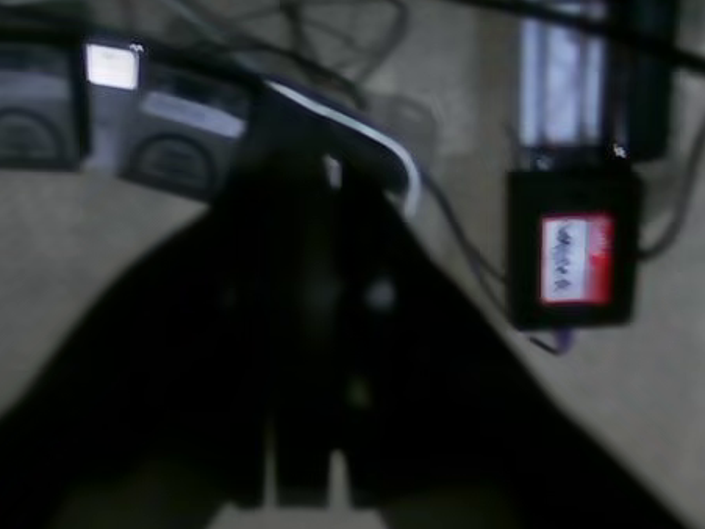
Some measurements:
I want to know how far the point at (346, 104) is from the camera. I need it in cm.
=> 67 centimetres or so.
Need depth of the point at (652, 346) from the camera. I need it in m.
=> The point at (652, 346) sits about 0.82 metres away.
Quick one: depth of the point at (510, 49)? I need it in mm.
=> Depth: 652 millimetres.
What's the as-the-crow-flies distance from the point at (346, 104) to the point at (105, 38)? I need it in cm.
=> Just about 19 centimetres.
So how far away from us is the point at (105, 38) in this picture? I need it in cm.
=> The camera is 63 centimetres from the point at (105, 38).
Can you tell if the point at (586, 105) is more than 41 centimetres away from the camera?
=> yes
